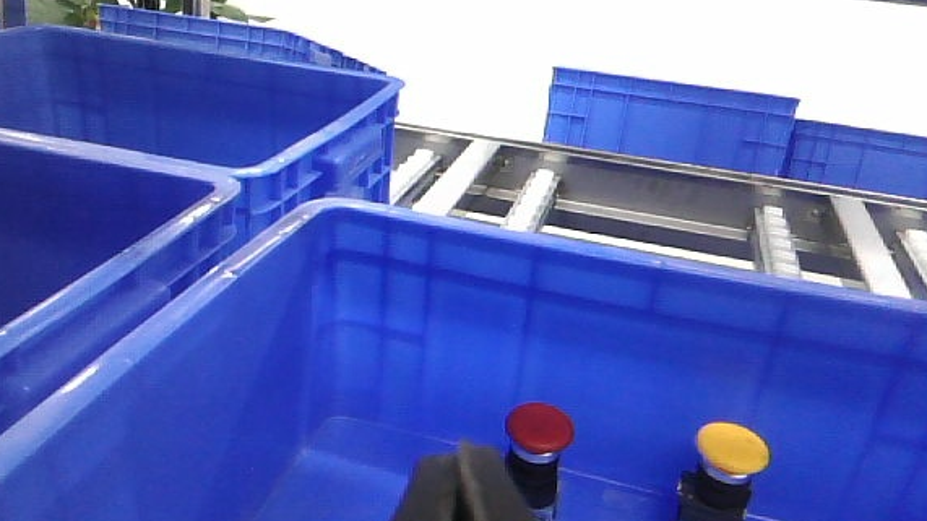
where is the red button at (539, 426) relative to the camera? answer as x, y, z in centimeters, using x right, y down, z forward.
(4.6, 7.1, 43.2)
